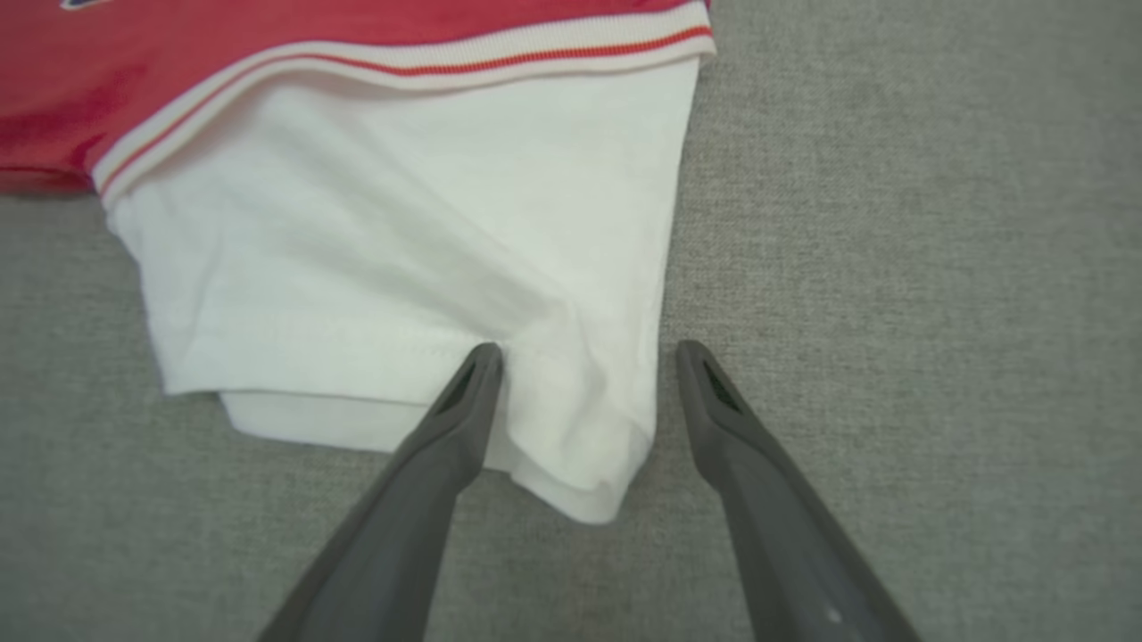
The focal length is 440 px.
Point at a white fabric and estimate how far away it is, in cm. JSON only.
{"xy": [375, 228], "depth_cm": 10.2}
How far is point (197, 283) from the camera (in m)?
0.10
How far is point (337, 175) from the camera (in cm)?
10.2
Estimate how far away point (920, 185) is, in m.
0.11
